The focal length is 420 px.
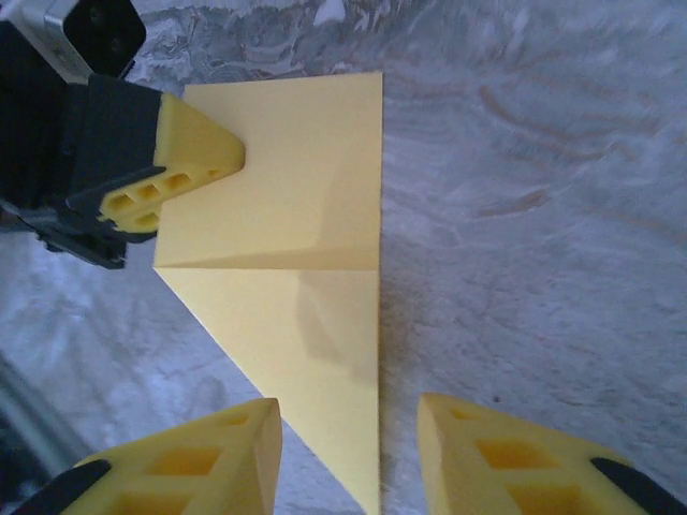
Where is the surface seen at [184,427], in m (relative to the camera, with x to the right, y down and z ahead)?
(-0.029, 0.031, 0.076)

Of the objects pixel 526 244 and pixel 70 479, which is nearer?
pixel 70 479

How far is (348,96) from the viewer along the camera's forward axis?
194mm

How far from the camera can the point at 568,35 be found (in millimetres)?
146

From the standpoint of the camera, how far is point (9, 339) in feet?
1.36

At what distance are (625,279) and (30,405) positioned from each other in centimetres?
44.4

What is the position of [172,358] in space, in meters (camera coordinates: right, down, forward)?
(-0.103, 0.060, 0.250)

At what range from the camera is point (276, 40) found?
0.792 feet

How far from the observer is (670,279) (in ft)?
0.39

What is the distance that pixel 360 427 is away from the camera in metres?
0.17

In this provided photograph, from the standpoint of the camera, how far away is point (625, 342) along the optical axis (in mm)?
122

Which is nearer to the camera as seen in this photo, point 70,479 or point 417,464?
point 70,479

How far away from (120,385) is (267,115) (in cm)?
20.6

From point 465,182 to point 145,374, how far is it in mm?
226

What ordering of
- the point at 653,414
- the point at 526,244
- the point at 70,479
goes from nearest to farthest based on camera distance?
the point at 70,479 < the point at 653,414 < the point at 526,244

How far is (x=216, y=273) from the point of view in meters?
0.18

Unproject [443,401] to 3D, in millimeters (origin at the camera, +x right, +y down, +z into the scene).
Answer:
(20, 30, 86)

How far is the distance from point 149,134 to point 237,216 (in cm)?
4.8

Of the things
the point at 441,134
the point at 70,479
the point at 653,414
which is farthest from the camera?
the point at 441,134

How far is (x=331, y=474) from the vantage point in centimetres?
17.4

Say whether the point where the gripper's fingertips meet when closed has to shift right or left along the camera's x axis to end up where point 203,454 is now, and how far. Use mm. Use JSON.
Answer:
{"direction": "left", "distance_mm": 25}

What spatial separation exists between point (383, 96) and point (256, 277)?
3.90 inches

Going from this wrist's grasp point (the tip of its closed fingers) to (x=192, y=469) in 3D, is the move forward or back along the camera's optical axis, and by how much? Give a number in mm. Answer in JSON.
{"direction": "back", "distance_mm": 21}

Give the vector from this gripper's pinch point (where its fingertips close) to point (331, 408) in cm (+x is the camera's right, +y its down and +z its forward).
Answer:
(-0.7, 2.5, 7.6)

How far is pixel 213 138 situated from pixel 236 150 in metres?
0.01

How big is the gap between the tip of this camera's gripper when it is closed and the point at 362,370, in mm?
75
